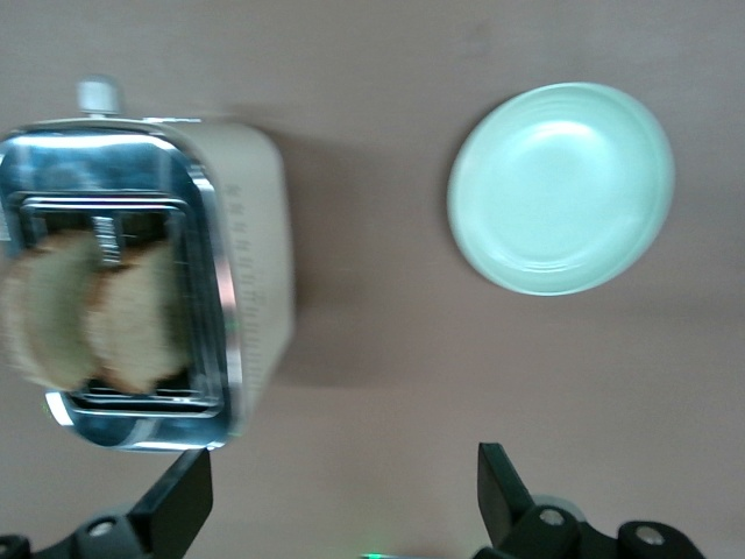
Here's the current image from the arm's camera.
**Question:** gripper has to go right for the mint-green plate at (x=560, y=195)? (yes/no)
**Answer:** Yes.

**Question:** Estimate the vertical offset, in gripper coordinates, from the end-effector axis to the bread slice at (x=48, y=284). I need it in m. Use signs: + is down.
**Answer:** -0.051

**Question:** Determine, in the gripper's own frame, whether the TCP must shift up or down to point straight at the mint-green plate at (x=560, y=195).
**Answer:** up

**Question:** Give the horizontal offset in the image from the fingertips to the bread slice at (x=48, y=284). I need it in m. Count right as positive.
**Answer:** -0.199

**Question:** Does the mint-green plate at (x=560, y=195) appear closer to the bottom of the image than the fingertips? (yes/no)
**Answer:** No.

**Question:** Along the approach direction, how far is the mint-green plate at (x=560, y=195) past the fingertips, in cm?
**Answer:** 28.6

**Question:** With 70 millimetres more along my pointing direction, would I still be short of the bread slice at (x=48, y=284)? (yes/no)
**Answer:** Yes.

